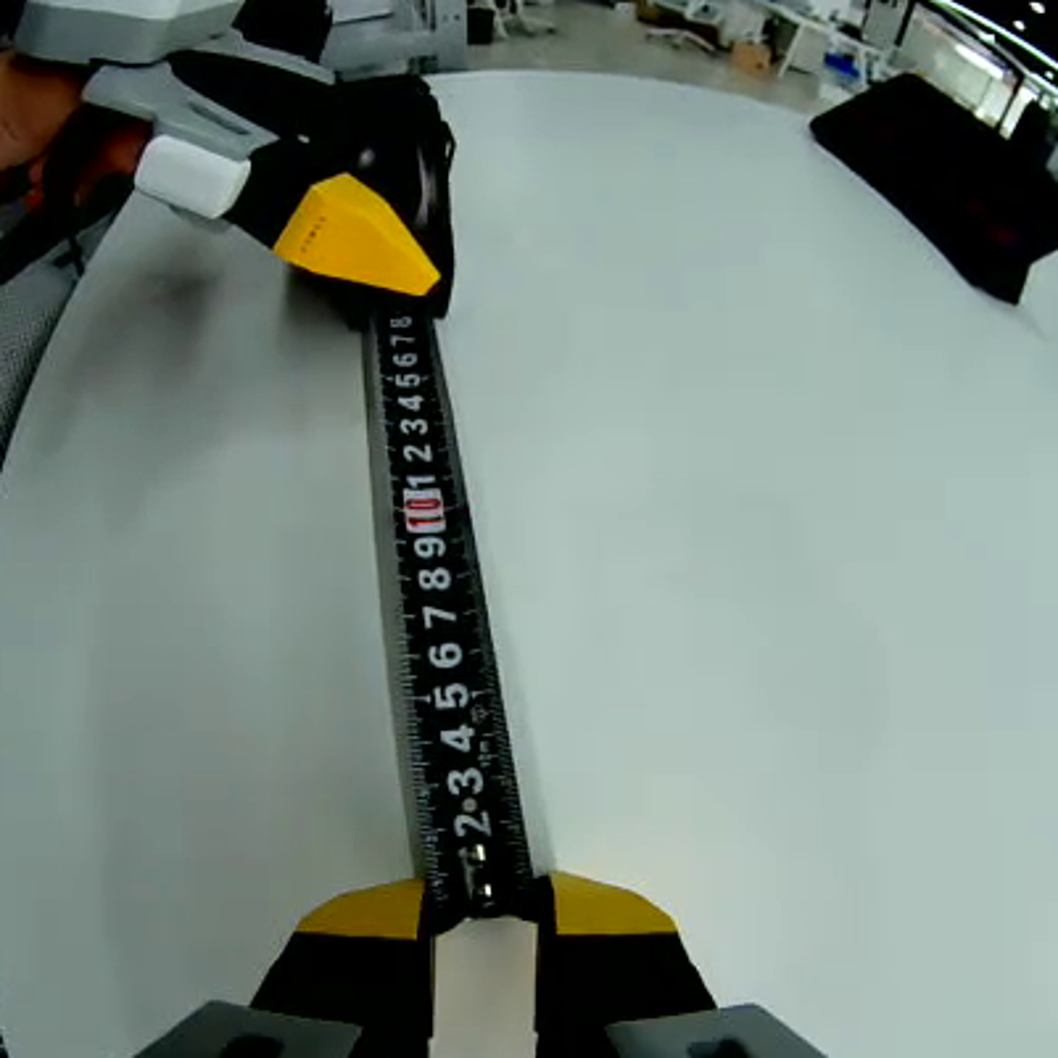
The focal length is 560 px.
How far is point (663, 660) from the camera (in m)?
0.147
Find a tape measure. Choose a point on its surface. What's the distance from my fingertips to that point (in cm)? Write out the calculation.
Where the fingertips would meet: at (504, 855), depth ~ 12.5 cm
Tape measure: at (447, 700), depth ~ 12.1 cm
Forward = object depth - fingertip depth = 12.1 - 12.5 = -0.4 cm
Right of the fingertips ~ -1.3 cm
Down from the fingertips ~ -4.0 cm
Distance = sqrt(forward**2 + right**2 + down**2) = sqrt((-0.4)**2 + (-1.3)**2 + (-4.0)**2) = 4.2 cm
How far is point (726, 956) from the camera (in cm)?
11.9
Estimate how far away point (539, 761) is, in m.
0.138
